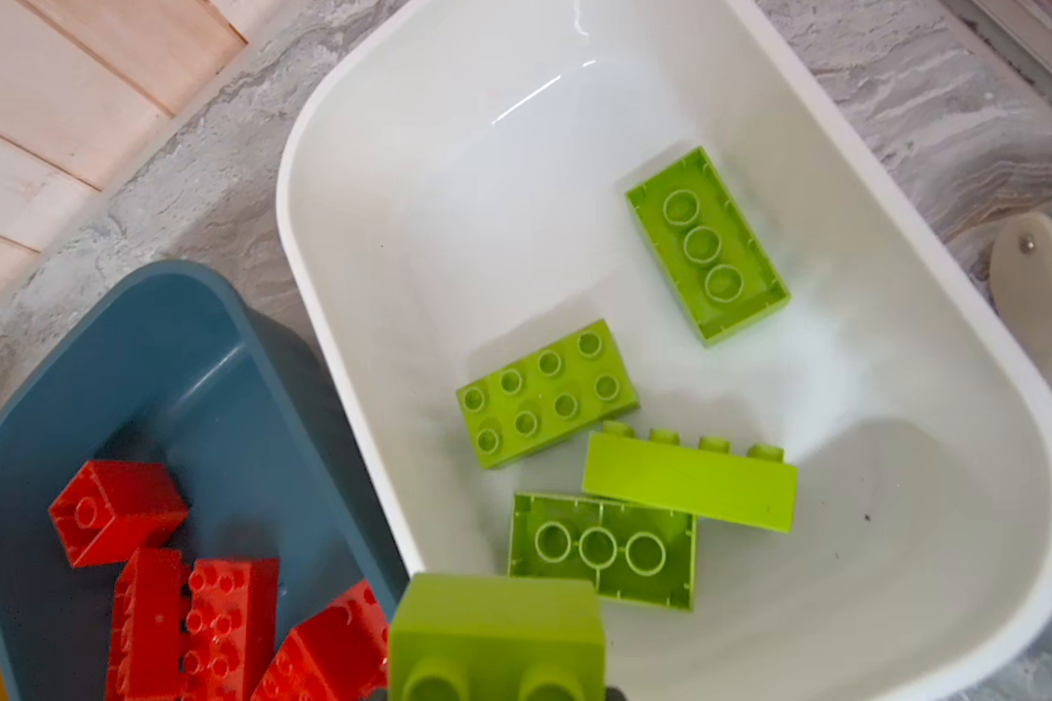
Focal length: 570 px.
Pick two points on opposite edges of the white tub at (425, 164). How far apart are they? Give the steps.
Actual span ≈ 16.3 cm
Edge pixels: (406, 563), (897, 185)
Span in the image = √((897 − 406)² + (563 − 185)²) = 620 px
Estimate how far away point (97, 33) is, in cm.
31.1
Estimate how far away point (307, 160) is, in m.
0.215
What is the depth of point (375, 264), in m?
0.242
